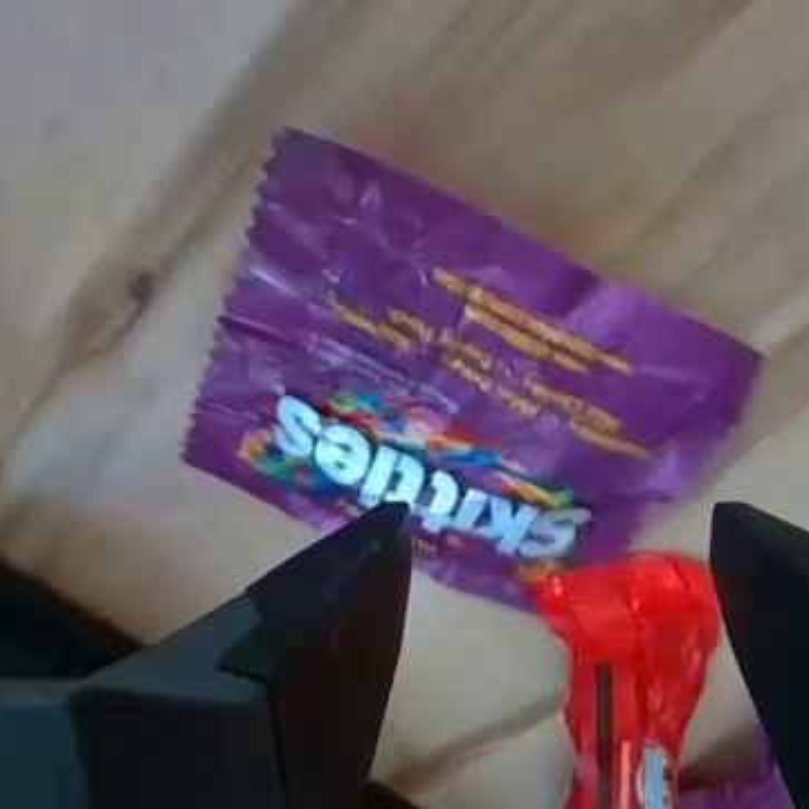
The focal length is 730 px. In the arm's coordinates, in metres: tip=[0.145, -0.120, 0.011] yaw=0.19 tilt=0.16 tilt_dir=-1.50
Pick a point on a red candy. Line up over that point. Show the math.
Red candy: at (632, 673)
Going straight down, the gripper lands at: (566, 458)
Offset right in the picture ≈ 0.013 m
Offset up in the picture ≈ -0.041 m
Picture right, in the arm's axes = (cos(yaw), sin(yaw)) = (cos(0.19), sin(0.19)) = (0.982, 0.189)
Picture up, in the arm's axes = (-sin(yaw), cos(yaw)) = (-0.189, 0.982)
Move = offset right · picture right + offset up · picture up = 0.013 · (0.982, 0.189) + (-0.041) · (-0.189, 0.982) = (0.021, -0.038) m
Goal = tip + move = (0.145, -0.120) + (0.021, -0.038) = (0.166, -0.158) m
Distance to move = √(0.021² + (-0.038)²) = 0.043 m
Lined up before moving (within 0.02 m)? 0.043 ≥ 0.02, so no
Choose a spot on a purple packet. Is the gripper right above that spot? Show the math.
Purple packet: at (455, 369)
Going straight down, the gripper lands at: (566, 458)
Offset right in the picture ≈ -0.019 m
Offset up in the picture ≈ 0.018 m
Picture right, in the arm's axes = (cos(yaw), sin(yaw)) = (cos(0.19), sin(0.19)) = (0.982, 0.189)
Picture up, in the arm's axes = (-sin(yaw), cos(yaw)) = (-0.189, 0.982)
Move = offset right · picture right + offset up · picture up = -0.019 · (0.982, 0.189) + 0.018 · (-0.189, 0.982) = (-0.022, 0.014) m
Goal = tip + move = (0.145, -0.120) + (-0.022, 0.014) = (0.123, -0.106) m
Distance to move = √((-0.022)² + 0.014²) = 0.026 m
Lined up (within 0.02 m)? 0.026 ≥ 0.02, so no
